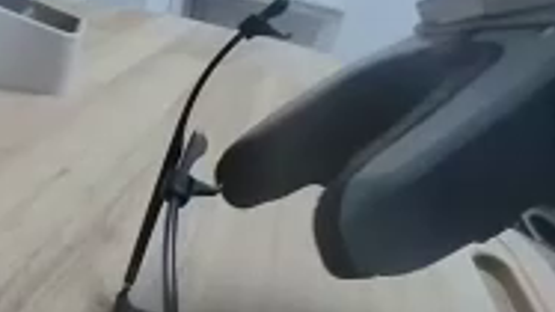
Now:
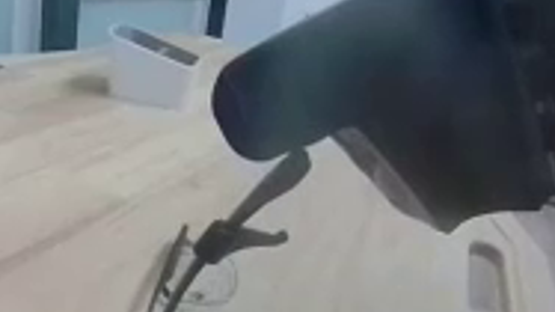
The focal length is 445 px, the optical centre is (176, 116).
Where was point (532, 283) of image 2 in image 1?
[548, 292]
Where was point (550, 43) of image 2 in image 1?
moved
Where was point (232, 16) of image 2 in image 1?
out of view
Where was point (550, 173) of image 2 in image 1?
moved
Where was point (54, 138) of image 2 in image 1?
out of view
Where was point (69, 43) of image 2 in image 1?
out of view
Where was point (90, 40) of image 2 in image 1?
out of view
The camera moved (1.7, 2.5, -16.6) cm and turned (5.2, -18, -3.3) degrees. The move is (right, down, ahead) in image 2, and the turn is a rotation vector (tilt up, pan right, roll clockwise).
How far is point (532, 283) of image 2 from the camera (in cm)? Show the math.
Same point in image 1: (548, 292)
Lens distortion: too large to triangulate
Depth by eye ≈ 30.5 cm
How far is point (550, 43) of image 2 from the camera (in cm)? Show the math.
Same point in image 1: it moved, so can't triangulate
Depth by eye ≈ 10.7 cm
